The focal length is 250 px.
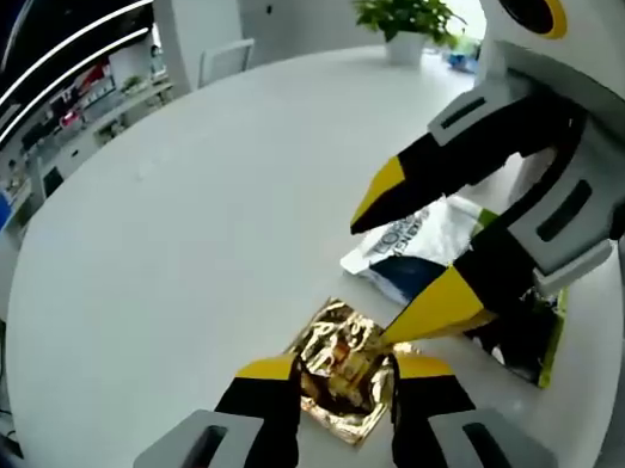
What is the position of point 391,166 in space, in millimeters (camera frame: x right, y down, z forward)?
(41, -36, 126)

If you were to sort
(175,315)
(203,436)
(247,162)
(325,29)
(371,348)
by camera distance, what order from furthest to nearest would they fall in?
1. (325,29)
2. (247,162)
3. (175,315)
4. (371,348)
5. (203,436)

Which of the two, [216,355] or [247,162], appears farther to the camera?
[247,162]

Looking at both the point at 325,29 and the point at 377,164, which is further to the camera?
the point at 325,29

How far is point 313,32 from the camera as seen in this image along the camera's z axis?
6.660 ft

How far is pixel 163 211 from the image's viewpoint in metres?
0.242

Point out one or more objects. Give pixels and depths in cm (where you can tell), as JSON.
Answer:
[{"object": "crumpled gold foil sachet", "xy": [343, 369], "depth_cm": 11.9}, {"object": "potted plant", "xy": [408, 19]}, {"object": "white counter", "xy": [169, 252], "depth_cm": 19.7}]

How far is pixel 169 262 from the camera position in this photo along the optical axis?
0.190 m

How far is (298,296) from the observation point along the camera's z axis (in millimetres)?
153

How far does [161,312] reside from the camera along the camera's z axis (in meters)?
0.157

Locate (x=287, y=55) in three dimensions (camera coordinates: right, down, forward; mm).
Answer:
(-338, -2050, 2374)

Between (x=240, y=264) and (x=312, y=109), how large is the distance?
1.006 ft

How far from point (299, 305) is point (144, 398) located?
12.8cm

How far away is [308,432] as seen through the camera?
0.097 m

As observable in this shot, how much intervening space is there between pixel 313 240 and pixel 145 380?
16.0 centimetres

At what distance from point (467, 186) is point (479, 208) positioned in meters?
0.033

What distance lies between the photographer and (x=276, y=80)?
2.011 ft

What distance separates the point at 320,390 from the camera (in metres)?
0.112
